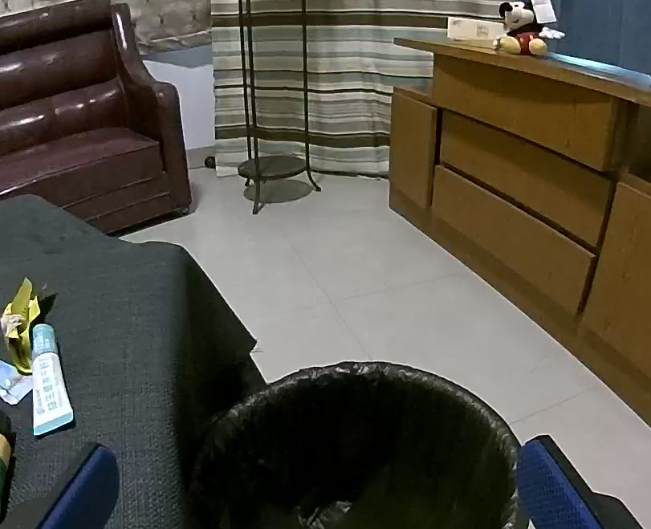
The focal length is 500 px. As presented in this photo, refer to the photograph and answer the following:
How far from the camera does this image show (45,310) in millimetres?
298

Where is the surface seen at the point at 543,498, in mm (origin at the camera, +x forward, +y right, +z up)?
(86, 45, -47)

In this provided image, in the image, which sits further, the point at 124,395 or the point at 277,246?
the point at 277,246

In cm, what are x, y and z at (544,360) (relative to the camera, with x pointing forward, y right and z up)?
(110.9, 53.9, -22.6)

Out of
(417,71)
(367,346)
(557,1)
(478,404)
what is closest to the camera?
(478,404)

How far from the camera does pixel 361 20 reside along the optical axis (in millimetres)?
1871

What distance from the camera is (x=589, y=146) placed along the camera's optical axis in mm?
900

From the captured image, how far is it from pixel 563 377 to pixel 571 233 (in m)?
0.339

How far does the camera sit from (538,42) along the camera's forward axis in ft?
3.653

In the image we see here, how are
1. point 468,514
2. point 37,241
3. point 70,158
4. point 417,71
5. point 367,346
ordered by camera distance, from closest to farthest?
1. point 468,514
2. point 37,241
3. point 367,346
4. point 70,158
5. point 417,71

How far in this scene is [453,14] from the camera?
1731 mm

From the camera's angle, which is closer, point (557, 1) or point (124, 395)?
point (124, 395)

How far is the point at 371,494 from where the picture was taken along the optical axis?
0.416 meters

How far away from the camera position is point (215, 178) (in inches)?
90.04

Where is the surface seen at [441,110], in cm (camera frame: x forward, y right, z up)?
(142.7, 35.2, 47.4)

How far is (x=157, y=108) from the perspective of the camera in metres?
1.682

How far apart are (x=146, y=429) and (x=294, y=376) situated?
19.7 centimetres

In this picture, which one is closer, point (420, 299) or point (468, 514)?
point (468, 514)

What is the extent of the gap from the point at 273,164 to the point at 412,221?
2.092 feet

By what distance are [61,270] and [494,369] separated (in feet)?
3.241

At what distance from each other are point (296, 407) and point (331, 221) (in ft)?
4.760

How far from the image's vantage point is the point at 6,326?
0.253 meters

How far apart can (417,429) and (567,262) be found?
867 millimetres
